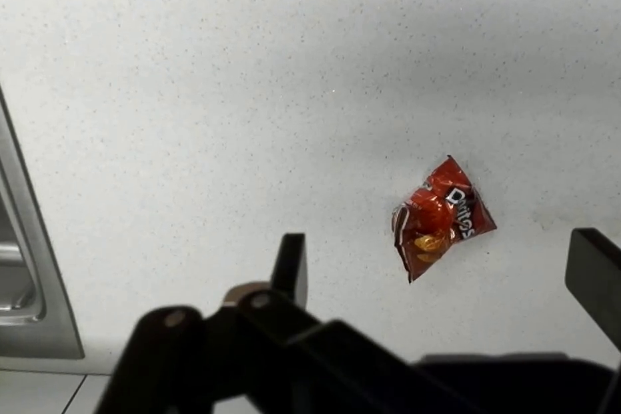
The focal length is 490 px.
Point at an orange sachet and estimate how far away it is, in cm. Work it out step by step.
Location: (444, 217)
Edge pixels: (395, 241), (476, 190)
Size in the image = sqrt((476 - 395)^2 + (241 - 190)^2) = 96 px
Physical size ≈ 11.3 cm
Depth = focal length * physical size / size in the image = 490 * 11.3 / 96 = 57.7 cm
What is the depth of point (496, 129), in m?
0.562
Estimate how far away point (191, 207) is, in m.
0.634
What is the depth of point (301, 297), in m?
0.142
